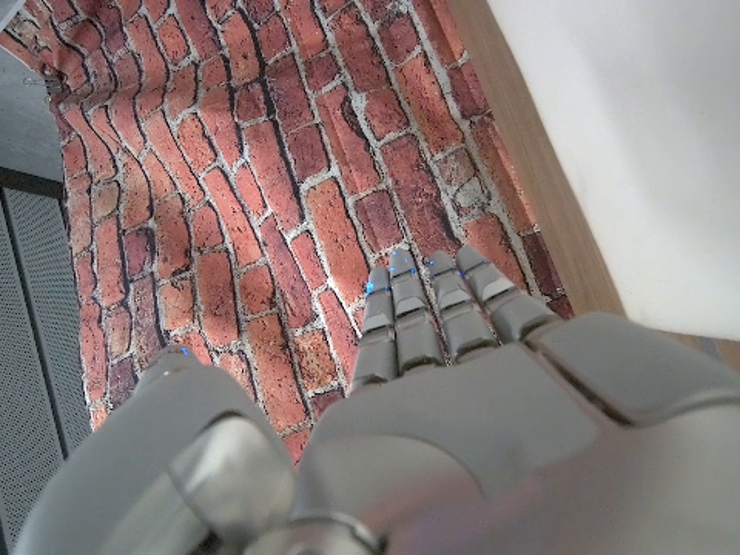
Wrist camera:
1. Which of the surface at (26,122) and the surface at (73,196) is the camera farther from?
The surface at (26,122).
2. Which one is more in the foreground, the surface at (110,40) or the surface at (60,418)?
The surface at (110,40).
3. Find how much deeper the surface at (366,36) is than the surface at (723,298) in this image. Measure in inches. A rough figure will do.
About 18 inches.
